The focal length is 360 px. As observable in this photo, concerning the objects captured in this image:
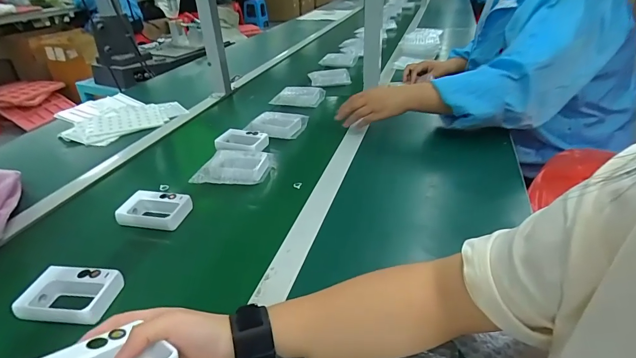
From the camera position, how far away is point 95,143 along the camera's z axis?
2.584 ft

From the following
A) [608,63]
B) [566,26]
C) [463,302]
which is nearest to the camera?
[463,302]

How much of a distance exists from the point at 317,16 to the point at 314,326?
6.603 feet

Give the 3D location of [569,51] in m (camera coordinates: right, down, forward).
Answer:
(0.480, -0.243, 0.686)

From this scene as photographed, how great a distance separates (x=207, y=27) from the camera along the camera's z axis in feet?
3.28

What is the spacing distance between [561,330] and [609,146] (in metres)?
0.81

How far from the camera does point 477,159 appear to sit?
70.2 cm

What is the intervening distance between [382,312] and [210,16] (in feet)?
2.90

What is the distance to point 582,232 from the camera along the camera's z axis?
23.0 cm

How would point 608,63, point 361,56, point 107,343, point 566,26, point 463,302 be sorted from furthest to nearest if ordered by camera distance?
point 361,56 → point 608,63 → point 566,26 → point 463,302 → point 107,343

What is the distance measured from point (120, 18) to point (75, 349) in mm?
1305

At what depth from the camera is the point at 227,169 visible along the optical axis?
63.2cm

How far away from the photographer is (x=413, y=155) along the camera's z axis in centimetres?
71.1

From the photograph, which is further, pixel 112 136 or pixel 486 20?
pixel 486 20

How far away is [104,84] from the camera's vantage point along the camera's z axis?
137.6 centimetres

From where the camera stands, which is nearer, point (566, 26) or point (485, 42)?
point (566, 26)

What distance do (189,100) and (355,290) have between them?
4.146 feet

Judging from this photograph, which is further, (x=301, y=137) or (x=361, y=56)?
(x=361, y=56)

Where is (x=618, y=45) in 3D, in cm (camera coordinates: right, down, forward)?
(61.6, -27.4, 73.8)

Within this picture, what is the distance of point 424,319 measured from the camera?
34.0 cm

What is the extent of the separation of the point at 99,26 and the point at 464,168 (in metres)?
1.32

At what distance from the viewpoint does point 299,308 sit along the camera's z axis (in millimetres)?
349

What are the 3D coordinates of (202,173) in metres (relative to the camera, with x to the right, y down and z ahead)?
(-0.201, -0.010, 0.625)
